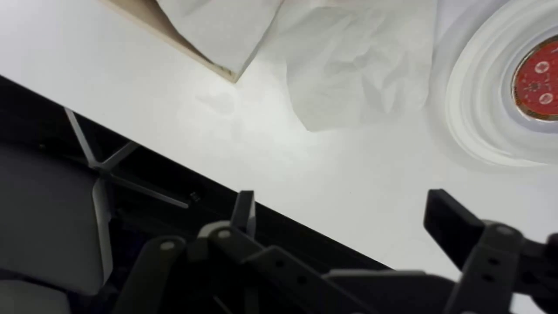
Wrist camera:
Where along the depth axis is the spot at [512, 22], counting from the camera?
23.0 cm.
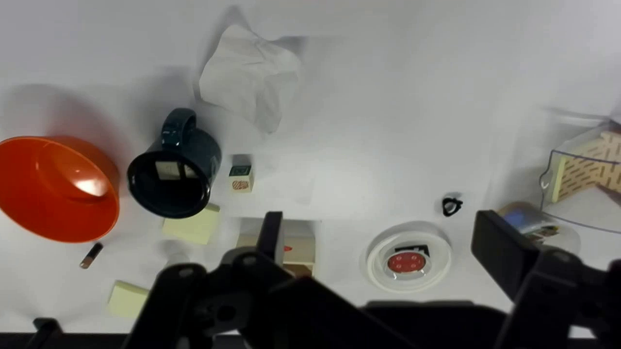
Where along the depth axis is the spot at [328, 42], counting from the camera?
45.1 cm.
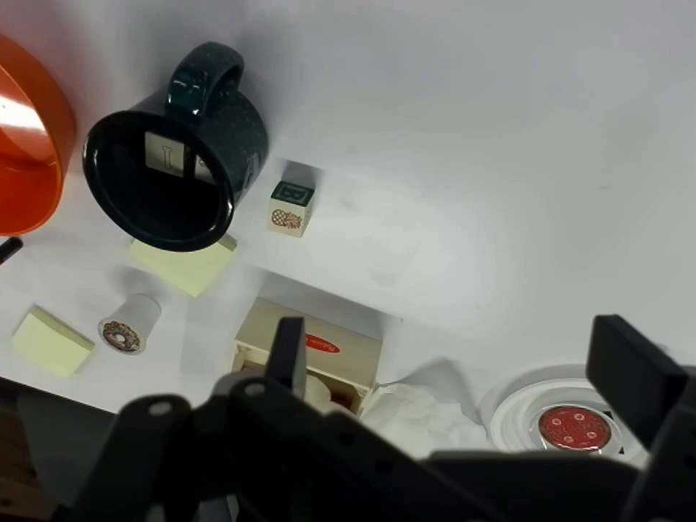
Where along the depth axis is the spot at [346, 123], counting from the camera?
39.8 cm.
